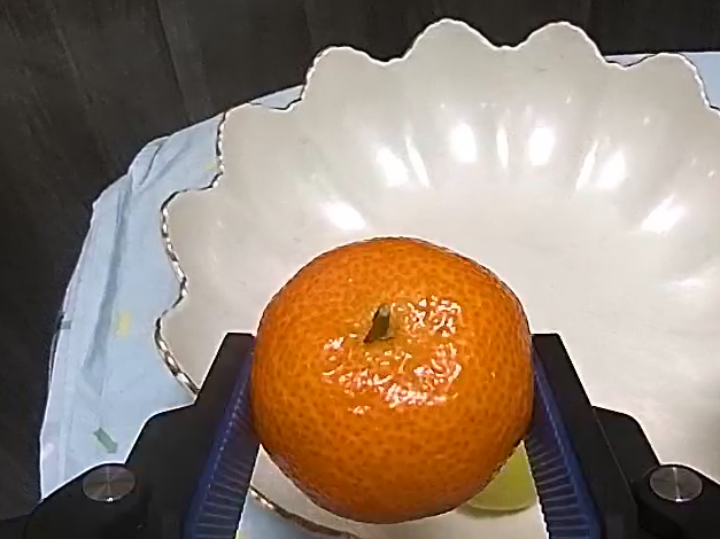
Prompt: To end up at the white scalloped bowl at pixel (x=650, y=227), should the tangerine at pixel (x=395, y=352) be nudged left or right?
Response: right

Prompt: Benchmarked against the tangerine, is the white scalloped bowl at pixel (x=650, y=227) farther or closer from the viewer's standpoint?
Response: farther

Prompt: Is the width of the tangerine under 88 millimeters? Yes or no?
Response: Yes

